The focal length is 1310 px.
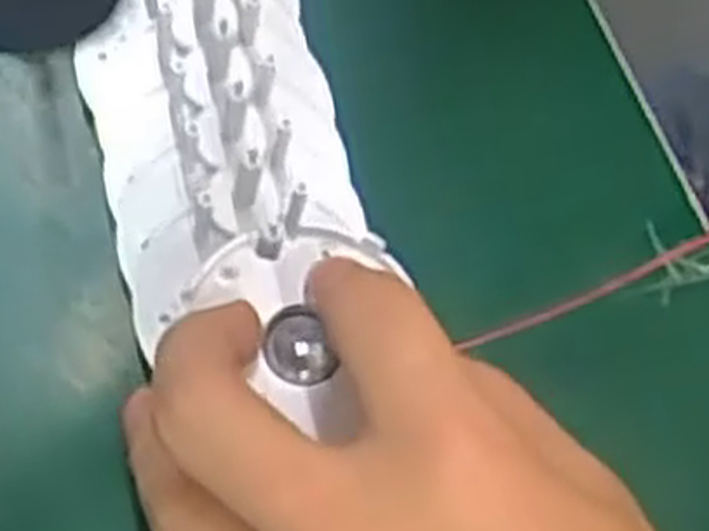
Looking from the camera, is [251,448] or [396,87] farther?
[396,87]

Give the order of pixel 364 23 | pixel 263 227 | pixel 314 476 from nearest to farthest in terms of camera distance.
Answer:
pixel 314 476 < pixel 263 227 < pixel 364 23

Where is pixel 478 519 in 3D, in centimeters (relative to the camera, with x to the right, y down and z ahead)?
(2.2, 4.6, 23.5)

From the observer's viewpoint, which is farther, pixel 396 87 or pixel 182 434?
pixel 396 87

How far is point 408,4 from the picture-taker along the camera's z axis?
0.432 meters

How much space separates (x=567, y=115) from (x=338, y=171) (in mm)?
116

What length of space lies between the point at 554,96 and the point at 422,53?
0.045 meters

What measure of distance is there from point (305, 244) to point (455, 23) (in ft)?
0.507

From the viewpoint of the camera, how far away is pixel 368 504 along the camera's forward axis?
0.776ft

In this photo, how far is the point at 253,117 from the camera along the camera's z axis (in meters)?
0.345

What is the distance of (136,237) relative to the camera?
334 millimetres

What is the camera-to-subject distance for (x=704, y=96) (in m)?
0.537

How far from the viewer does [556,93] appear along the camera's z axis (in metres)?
0.433

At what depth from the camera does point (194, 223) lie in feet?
1.084

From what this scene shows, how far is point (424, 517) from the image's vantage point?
0.235m

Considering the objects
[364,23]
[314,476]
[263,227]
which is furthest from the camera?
[364,23]

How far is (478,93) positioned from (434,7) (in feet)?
0.101

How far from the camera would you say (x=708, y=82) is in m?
0.541

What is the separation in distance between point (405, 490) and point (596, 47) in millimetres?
235

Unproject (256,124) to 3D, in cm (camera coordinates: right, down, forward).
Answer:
(-2.5, -3.7, 34.4)

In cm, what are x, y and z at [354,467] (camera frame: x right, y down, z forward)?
(0.0, 3.7, 24.0)
